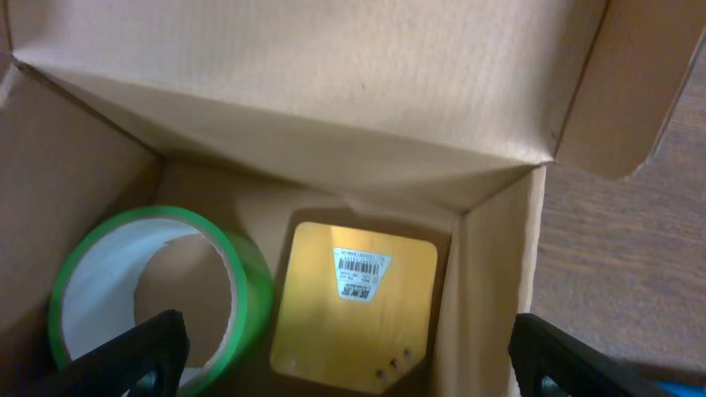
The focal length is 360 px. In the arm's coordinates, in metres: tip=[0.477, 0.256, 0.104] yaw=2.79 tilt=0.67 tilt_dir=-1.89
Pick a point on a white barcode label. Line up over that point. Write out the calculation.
White barcode label: at (361, 266)
Going straight down, the gripper lands at: (355, 307)
Offset right in the image ≈ 0.003 m
Offset up in the image ≈ 0.020 m
Image right, in the arm's axes = (cos(yaw), sin(yaw)) = (cos(2.79), sin(2.79)) = (-0.939, 0.344)
Image up, in the arm's axes = (-sin(yaw), cos(yaw)) = (-0.344, -0.939)
Move = offset right · image right + offset up · image up = 0.003 · (-0.939, 0.344) + 0.020 · (-0.344, -0.939) = (-0.010, -0.018) m
Goal = tip + move = (0.477, 0.256) + (-0.010, -0.018) = (0.467, 0.238) m
Length of the move = √((-0.010)² + (-0.018)²) = 0.021 m
Already lined up (within 0.02 m)? 0.021 ≥ 0.02, so no
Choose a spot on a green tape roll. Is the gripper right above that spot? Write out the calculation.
Green tape roll: at (104, 260)
Going straight down, the gripper lands at: (355, 307)
Offset right in the image ≈ -0.122 m
Offset up in the image ≈ 0.021 m
Image right, in the arm's axes = (cos(yaw), sin(yaw)) = (cos(2.79), sin(2.79)) = (-0.939, 0.344)
Image up, in the arm's axes = (-sin(yaw), cos(yaw)) = (-0.344, -0.939)
Move = offset right · image right + offset up · image up = -0.122 · (-0.939, 0.344) + 0.021 · (-0.344, -0.939) = (0.107, -0.062) m
Goal = tip + move = (0.477, 0.256) + (0.107, -0.062) = (0.584, 0.194) m
Length of the move = √(0.107² + (-0.062)²) = 0.124 m
Lined up (within 0.02 m)? 0.124 ≥ 0.02, so no
